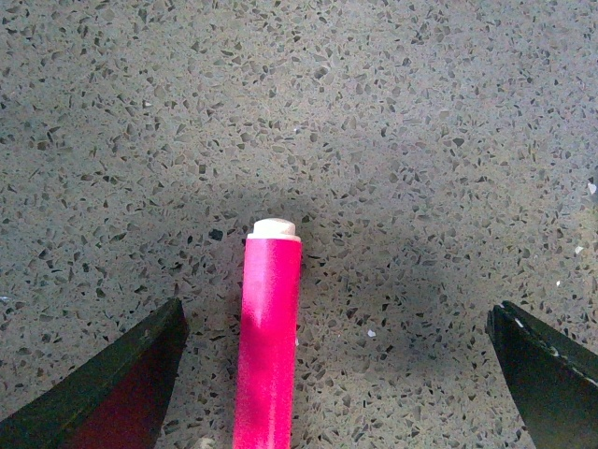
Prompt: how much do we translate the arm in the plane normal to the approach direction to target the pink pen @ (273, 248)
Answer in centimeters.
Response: 1.5cm to the left, 1.7cm up

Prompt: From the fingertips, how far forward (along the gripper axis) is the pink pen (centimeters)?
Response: 0.5cm

